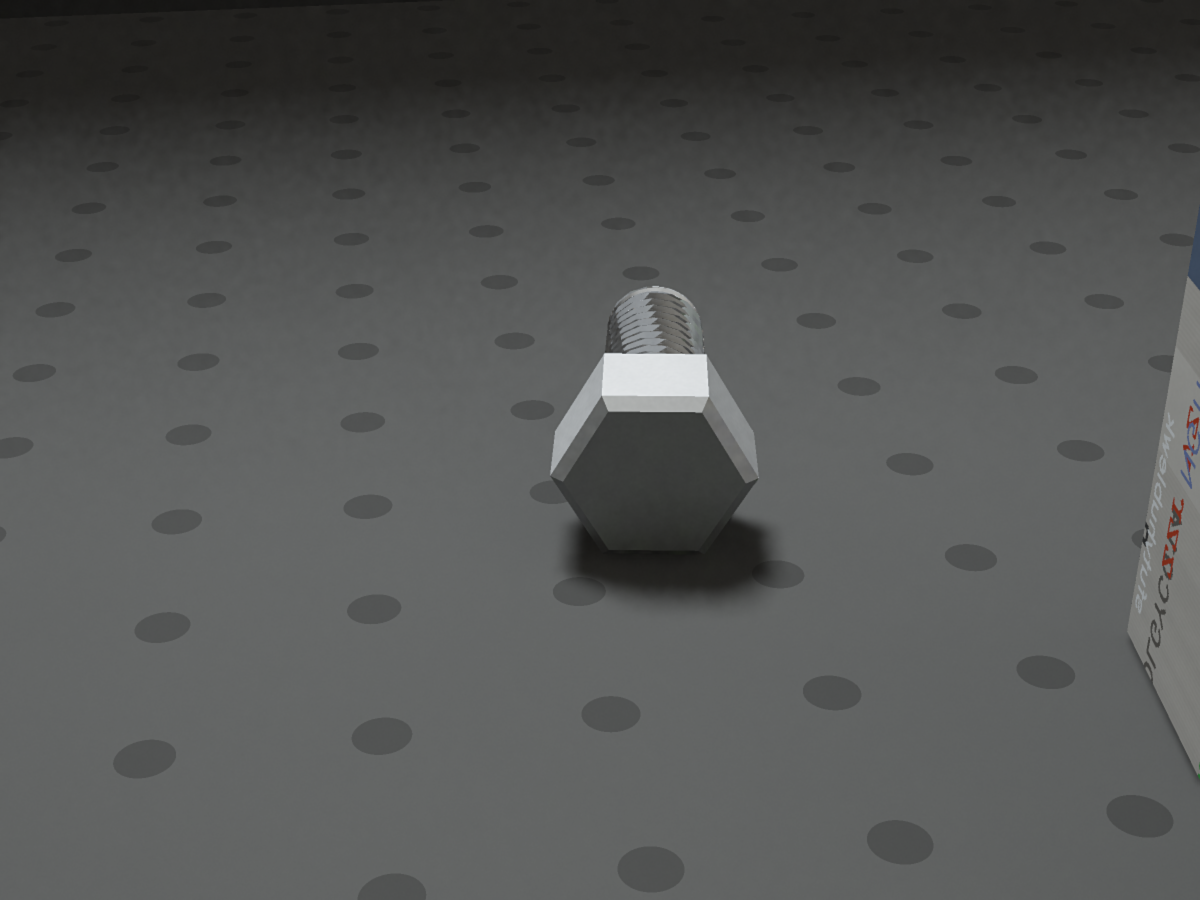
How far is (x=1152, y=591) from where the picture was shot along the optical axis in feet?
0.69

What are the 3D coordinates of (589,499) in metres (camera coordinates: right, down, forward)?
(-0.001, 0.007, 0.234)

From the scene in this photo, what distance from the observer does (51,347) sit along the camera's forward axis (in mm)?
303

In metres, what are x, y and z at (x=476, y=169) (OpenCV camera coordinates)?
(-0.028, -0.064, 0.388)

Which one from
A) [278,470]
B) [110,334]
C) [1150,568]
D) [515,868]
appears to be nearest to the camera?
[515,868]

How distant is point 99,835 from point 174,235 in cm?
18.8

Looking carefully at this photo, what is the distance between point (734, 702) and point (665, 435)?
3.9cm

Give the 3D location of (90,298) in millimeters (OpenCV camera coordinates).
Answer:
(-97, -29, 323)

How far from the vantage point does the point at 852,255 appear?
340mm

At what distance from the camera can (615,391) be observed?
0.23 meters

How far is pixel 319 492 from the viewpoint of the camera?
25.6 cm

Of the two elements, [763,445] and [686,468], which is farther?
[763,445]

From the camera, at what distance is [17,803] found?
193 mm

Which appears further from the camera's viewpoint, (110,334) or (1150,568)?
(110,334)

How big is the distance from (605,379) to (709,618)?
0.04 meters

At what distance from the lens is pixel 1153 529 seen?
210 mm

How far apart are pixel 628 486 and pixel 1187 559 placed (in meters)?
0.07

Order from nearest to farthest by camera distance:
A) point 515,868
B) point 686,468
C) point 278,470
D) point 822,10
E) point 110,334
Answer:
1. point 515,868
2. point 686,468
3. point 278,470
4. point 110,334
5. point 822,10

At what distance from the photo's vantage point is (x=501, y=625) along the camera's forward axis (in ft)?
0.74

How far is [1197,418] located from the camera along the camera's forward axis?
195 mm

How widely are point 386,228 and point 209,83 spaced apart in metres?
0.12

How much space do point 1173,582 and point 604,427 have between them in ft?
0.25

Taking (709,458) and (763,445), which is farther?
(763,445)
